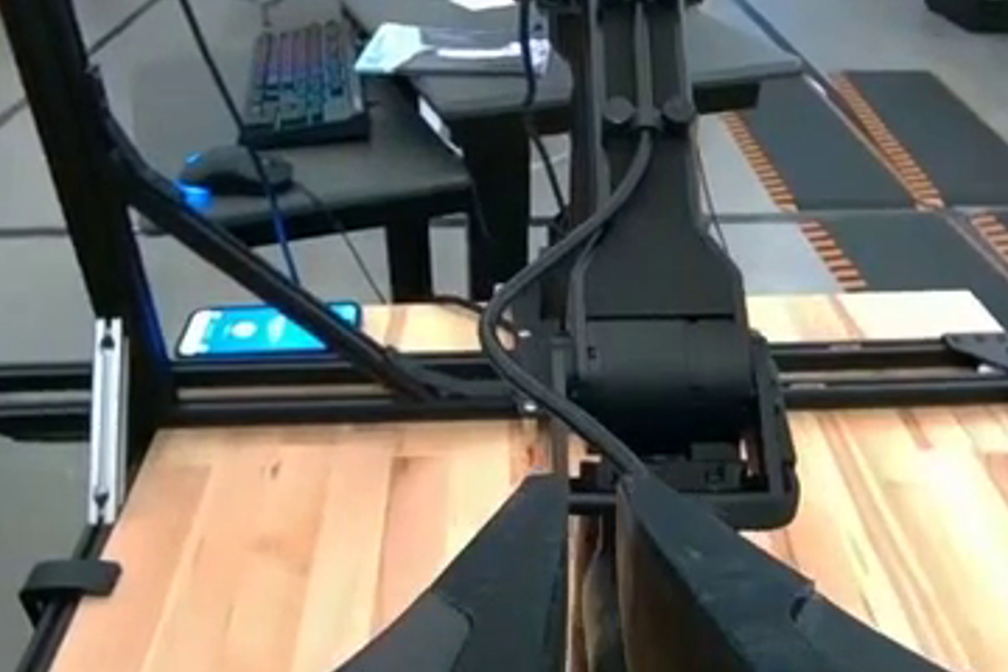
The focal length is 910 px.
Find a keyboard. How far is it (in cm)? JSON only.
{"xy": [306, 99], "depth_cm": 111.2}
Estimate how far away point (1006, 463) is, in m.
0.700
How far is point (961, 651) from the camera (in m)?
0.557
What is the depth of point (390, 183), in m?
0.986
